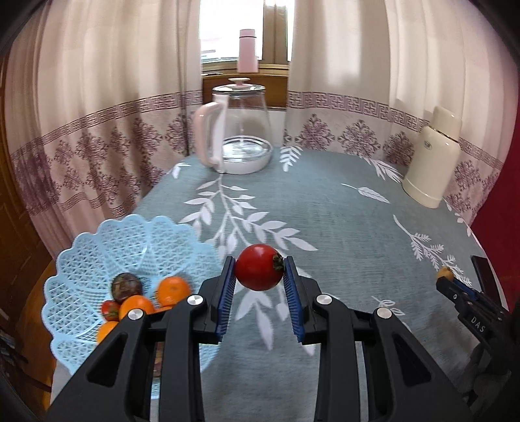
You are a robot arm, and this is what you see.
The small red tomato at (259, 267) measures 2.8 cm across.
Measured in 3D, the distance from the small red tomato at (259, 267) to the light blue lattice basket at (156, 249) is 18.0 cm.
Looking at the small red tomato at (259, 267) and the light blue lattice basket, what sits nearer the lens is the small red tomato.
